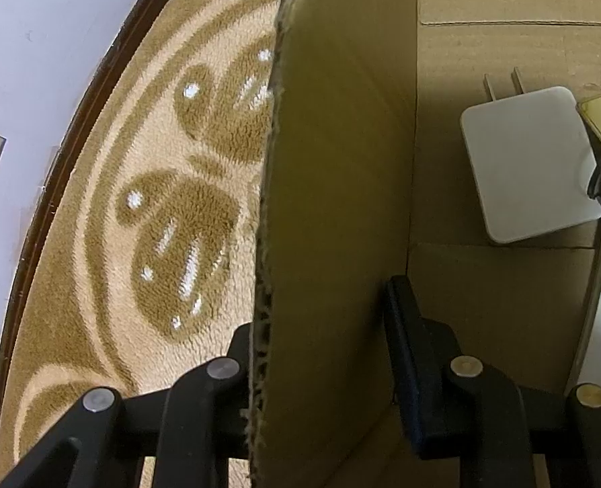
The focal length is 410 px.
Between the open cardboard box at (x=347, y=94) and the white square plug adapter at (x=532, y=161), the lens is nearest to the open cardboard box.
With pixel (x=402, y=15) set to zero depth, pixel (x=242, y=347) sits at -5 centimetres.
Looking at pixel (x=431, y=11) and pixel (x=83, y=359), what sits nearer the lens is pixel (x=431, y=11).
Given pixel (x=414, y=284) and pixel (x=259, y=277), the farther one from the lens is pixel (x=414, y=284).
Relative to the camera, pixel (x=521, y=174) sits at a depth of 12 centimetres.
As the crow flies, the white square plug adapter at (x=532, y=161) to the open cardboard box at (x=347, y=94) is 7 centimetres.
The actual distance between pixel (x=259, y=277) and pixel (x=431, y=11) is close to 16 centimetres.
